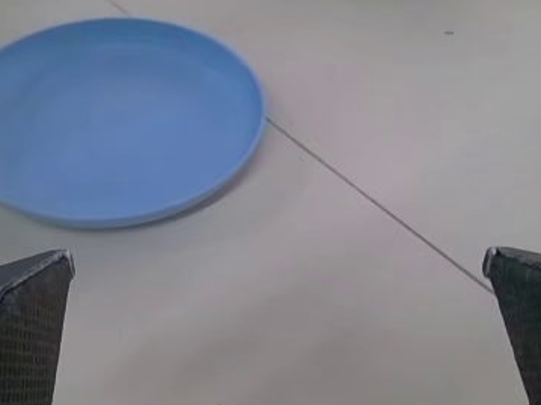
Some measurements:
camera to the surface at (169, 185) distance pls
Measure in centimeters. Approximately 34.7 cm
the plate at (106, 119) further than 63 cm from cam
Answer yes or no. No
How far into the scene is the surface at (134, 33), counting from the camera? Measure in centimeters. Approximately 42.8 cm
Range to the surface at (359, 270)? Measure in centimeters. Approximately 33.4 cm
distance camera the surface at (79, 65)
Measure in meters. Approximately 0.417 m
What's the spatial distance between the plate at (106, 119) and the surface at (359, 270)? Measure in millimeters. Approximately 191 mm
